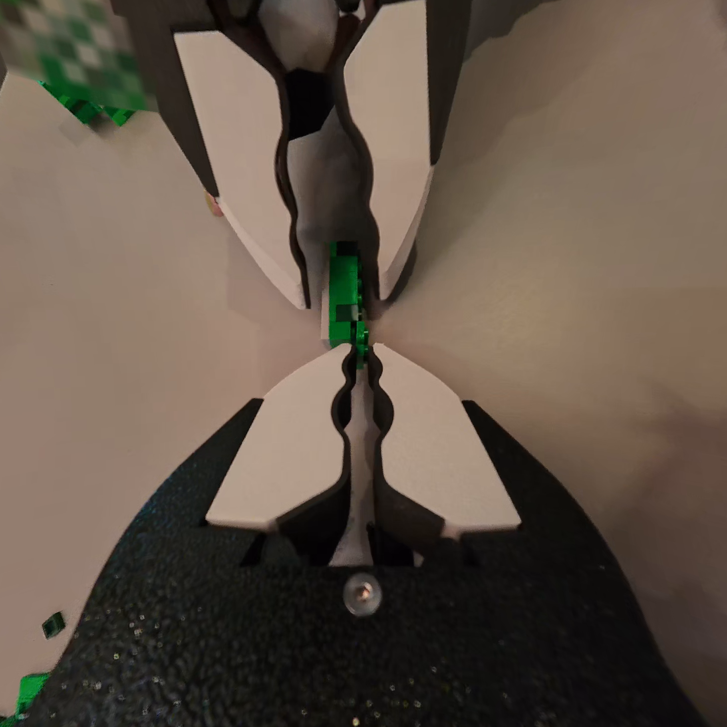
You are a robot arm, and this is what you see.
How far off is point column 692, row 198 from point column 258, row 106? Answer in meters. About 0.182 m.
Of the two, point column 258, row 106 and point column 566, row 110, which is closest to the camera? Pretty sure it's point column 258, row 106.
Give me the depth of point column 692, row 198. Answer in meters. It's roughly 0.145 m from the lens.
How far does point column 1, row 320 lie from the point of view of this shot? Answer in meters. 0.205 m or so.
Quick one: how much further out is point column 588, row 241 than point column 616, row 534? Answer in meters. Looks like 0.028 m.
